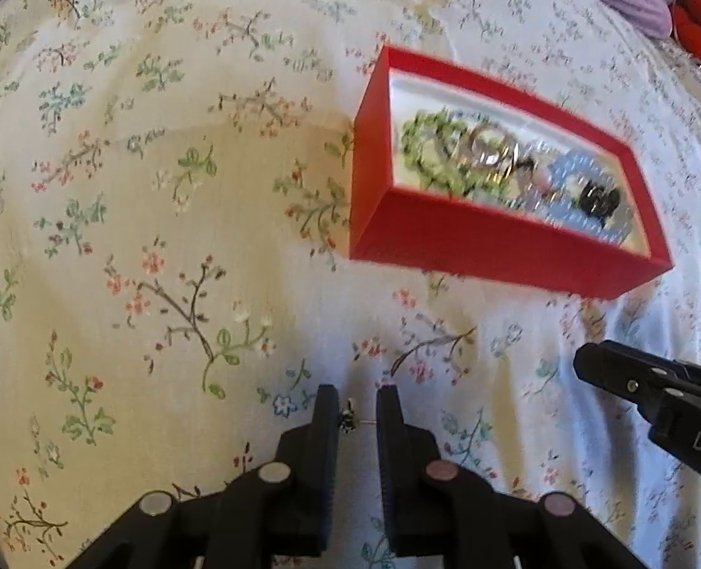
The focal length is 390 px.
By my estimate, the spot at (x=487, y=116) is 0.184 m from the camera.
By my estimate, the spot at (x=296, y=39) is 0.223 m from the camera.
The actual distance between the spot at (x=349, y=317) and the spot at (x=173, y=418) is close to 0.085 m.
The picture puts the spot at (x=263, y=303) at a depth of 0.159 m.
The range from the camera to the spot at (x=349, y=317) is 0.165 m.
